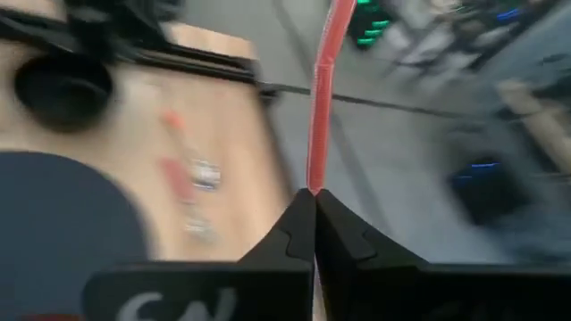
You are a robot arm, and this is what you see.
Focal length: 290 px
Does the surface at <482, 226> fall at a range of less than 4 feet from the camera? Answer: no
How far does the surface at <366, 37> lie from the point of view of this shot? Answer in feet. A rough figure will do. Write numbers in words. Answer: thirteen feet
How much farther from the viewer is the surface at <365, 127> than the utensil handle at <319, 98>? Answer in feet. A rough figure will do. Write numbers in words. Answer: nine feet
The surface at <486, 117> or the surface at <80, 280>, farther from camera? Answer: the surface at <486, 117>
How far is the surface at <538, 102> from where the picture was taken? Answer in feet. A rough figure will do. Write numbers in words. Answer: eleven feet
